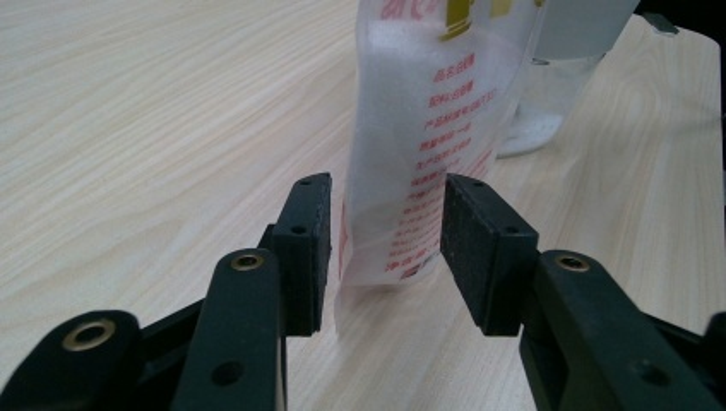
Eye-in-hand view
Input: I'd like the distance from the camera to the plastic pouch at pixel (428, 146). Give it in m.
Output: 0.100 m
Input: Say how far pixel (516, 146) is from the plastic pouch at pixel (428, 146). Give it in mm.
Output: 150 mm
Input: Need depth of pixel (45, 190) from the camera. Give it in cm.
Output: 18.4 cm
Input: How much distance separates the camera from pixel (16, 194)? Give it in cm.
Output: 18.1 cm
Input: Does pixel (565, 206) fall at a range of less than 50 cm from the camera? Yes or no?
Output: yes
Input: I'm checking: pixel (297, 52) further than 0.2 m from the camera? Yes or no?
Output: yes
